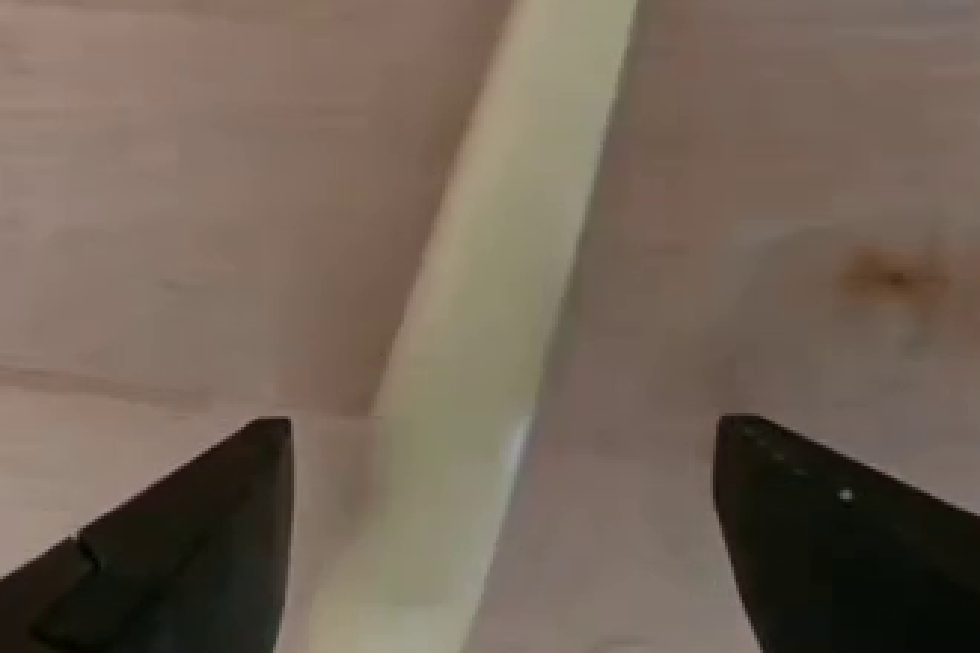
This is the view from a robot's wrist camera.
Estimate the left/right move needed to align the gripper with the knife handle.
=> 0.3 centimeters to the left
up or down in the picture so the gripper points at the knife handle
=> up
